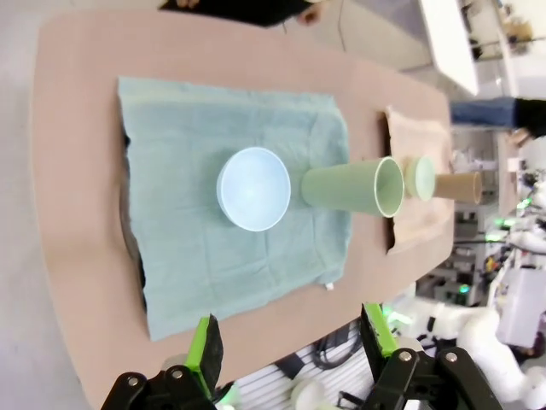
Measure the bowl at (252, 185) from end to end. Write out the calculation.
Actual span ≈ 12.0 cm
Endpoints: (253, 147), (253, 231)
Span in the image = 231 - 147 = 84 px
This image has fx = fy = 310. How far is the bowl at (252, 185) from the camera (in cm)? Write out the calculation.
Depth = focal length × actual span / span in the image = 310 × 12.0 / 84 = 44.3 cm
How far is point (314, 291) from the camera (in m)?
0.65
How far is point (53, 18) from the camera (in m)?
0.27
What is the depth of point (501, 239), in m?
1.86
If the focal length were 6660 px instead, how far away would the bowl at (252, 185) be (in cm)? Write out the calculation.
Depth = focal length × actual span / span in the image = 6660 × 12.0 / 84 = 951.4 cm
